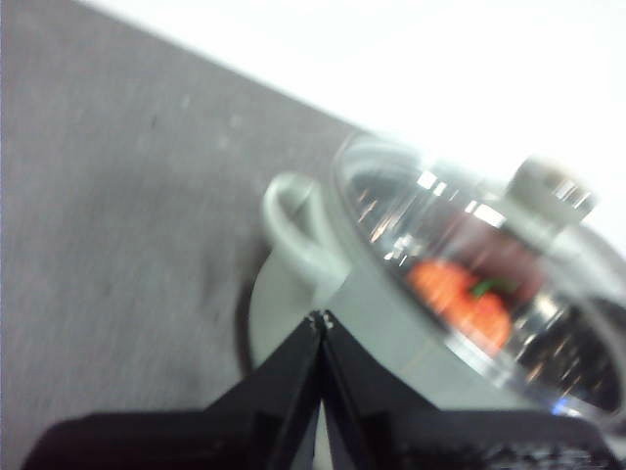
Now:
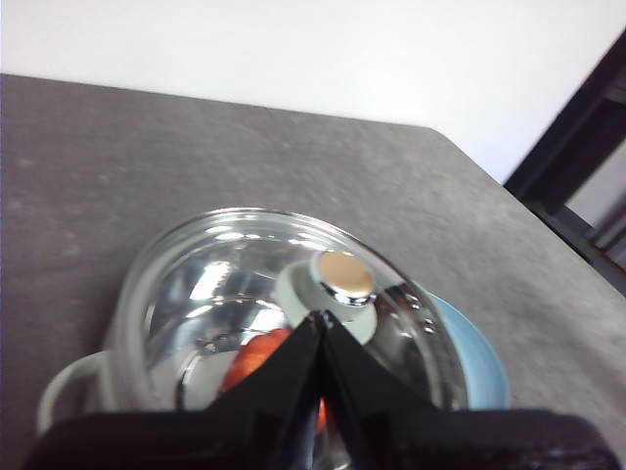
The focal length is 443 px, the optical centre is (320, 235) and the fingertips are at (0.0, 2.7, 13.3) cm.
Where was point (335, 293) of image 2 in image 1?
[554, 190]
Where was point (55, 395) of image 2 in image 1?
[276, 194]
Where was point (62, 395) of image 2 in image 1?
[283, 193]
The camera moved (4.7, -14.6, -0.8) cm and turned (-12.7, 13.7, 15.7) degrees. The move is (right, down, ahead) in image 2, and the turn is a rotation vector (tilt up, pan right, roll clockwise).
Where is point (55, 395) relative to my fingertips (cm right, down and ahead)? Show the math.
Match in image 1: (276, 194)
Lens distortion: small
Without the rotation = (276, 194) rotated by (12.7, -13.7, -15.7) degrees = (135, 117)
Shift in y = 117 − 395 = -278 px
Pixels from centre = 117 − 235 = -118 px
Depth = (focal length × move down − pixels from centre × move ahead) ÷ shift = (443 × (-14.6) − (-118) × (-0.8)) ÷ (-278) = (-6467.8 − 94.4) ÷ (-278) = -6562.2 ÷ (-278) = 23.6 cm
Right of the camera ≈ -14.0 cm
Down from the camera ≈ 8.4 cm
From the fingertips = (right, down, depth) − fingertips = (-14.0, 8.4, 23.6) − (0.0, 2.7, 13.3) = (-14.0, 5.7, 10.3) cm
Between the fingers? no
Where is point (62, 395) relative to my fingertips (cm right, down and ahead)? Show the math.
Match in image 1: (283, 193)
Lens distortion: small
Without the rotation = (283, 193) rotated by (12.7, -13.7, -15.7) degrees = (143, 114)
Shift in y = 114 − 395 = -281 px
Pixels from centre = 114 − 235 = -121 px
Depth = (focal length × move down − pixels from centre × move ahead) ÷ shift = (443 × (-14.6) − (-121) × (-0.8)) ÷ (-281) = (-6467.8 − 96.8) ÷ (-281) = -6564.6 ÷ (-281) = 23.4 cm
Right of the camera = (x − centre x) × depth ÷ focal length = (62 − 320) × 23.4 ÷ 443 = -13.6 cm
Down from the camera = (y − centre y) × depth ÷ focal length = (395 − 235) × 23.4 ÷ 443 = 8.5 cm
From the fingertips = (right, down, depth) − fingertips = (-13.6, 8.5, 23.4) − (0.0, 2.7, 13.3) = (-13.6, 5.8, 10.1) cm
Between the fingers? no
